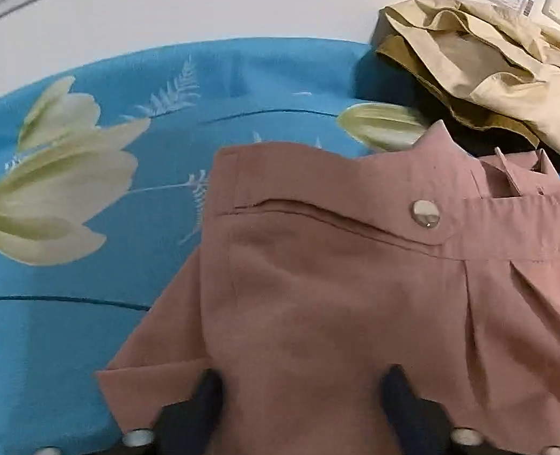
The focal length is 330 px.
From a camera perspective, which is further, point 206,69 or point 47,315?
point 206,69

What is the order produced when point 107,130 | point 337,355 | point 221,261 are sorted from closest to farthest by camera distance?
1. point 337,355
2. point 221,261
3. point 107,130

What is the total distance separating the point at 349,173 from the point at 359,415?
0.106 m

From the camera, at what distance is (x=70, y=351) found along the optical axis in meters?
0.129

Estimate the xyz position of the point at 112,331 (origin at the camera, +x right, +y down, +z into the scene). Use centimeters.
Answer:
(-8.2, 4.7, 14.1)

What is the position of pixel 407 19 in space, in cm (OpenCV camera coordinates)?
(13.5, -24.4, 30.2)

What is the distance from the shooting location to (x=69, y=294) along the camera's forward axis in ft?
0.503

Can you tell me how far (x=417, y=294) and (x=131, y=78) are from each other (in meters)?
0.321

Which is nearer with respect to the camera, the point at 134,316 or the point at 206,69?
the point at 134,316

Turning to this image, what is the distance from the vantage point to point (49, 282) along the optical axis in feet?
0.517

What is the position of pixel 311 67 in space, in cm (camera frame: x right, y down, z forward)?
(3.1, -17.5, 33.0)

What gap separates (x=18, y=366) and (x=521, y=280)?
0.851 ft

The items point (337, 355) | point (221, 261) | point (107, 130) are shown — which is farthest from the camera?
point (107, 130)

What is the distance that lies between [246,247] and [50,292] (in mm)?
120

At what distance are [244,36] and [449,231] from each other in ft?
0.929

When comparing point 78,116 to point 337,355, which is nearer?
point 337,355

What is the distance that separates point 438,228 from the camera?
0.146 metres

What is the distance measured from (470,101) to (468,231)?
17.9 centimetres

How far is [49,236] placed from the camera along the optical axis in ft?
0.594

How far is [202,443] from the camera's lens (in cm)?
7.7

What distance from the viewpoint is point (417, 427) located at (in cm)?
7.0

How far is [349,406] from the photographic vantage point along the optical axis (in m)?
0.101

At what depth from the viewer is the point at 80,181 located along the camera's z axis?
0.710 ft
